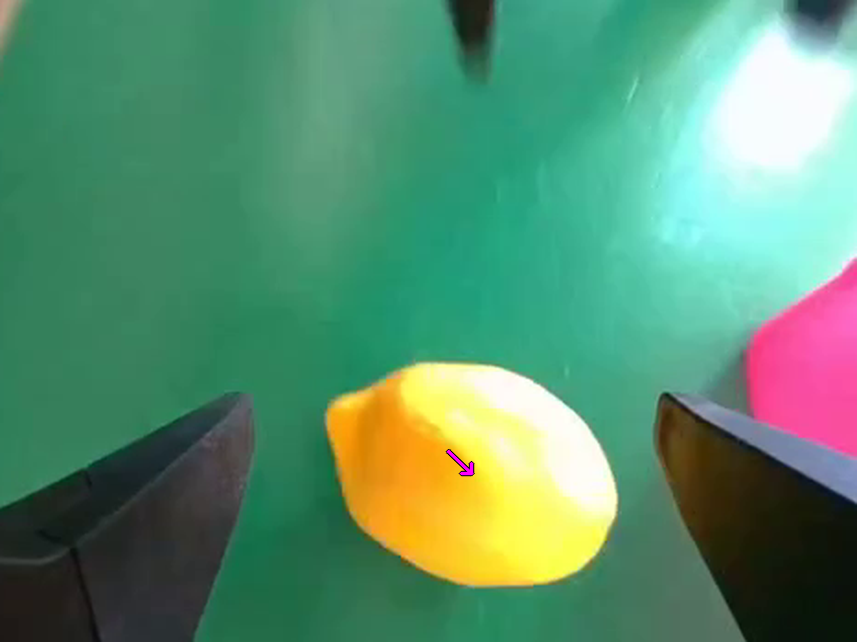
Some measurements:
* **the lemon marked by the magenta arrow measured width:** 60 mm
